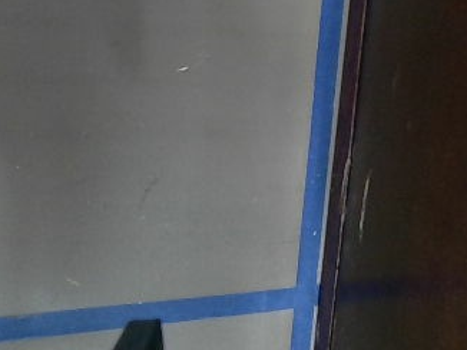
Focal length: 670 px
- How far up or down in the gripper frame must the TCP shift to be aligned with the drawer located at <451, 63>? A rough figure will do.
- Approximately 4 cm up.
- To center the gripper on the drawer located at <451, 63>, go left or right?
- My answer: right.
- Give the along-axis distance from the fingertip plane to the drawer located at <451, 63>. A rough figure will do.
- I'd say 7 cm.
